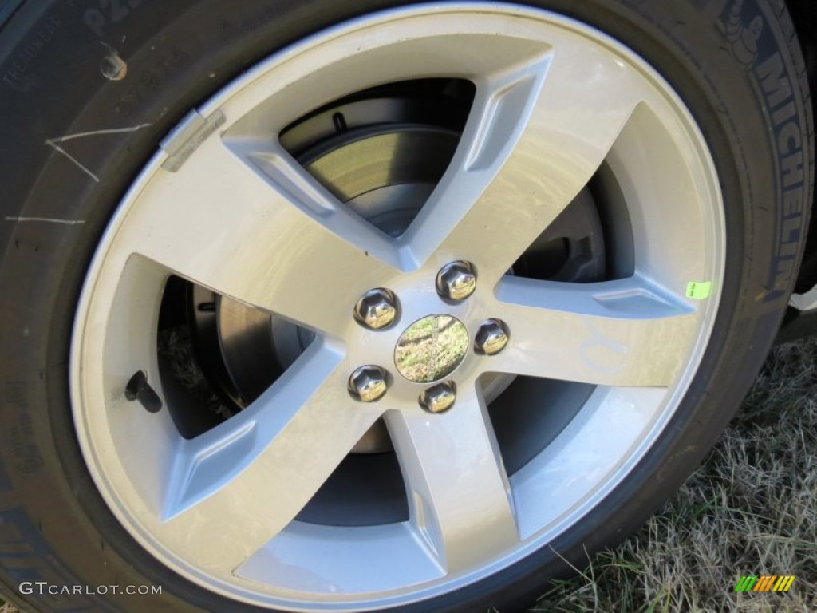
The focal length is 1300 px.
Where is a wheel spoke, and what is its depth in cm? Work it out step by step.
Location: (260, 235)
Endpoints: (147, 191), (382, 278)
Apparent span = sqrt((382 - 147)**2 + (278 - 191)**2) = 251 px
Real span ~ 18.0 cm
Distance from the camera = focal length * real span / apparent span = 1300 * 18.0 / 251 = 93.2 cm
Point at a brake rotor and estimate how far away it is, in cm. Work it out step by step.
Location: (390, 206)
Endpoints: (201, 340), (586, 190)
Apparent span = sqrt((586 - 201)**2 + (340 - 190)**2) = 413 px
Real span ~ 34.2 cm
Distance from the camera = focal length * real span / apparent span = 1300 * 34.2 / 413 = 107.7 cm
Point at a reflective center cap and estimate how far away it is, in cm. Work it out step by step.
Location: (432, 348)
Endpoints: (399, 372), (464, 326)
Apparent span = sqrt((464 - 399)**2 + (372 - 326)**2) = 80 px
Real span ~ 6.3 cm
Distance from the camera = focal length * real span / apparent span = 1300 * 6.3 / 80 = 102.4 cm
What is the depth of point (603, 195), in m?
1.116
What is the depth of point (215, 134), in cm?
88.7
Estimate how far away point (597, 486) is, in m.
1.148
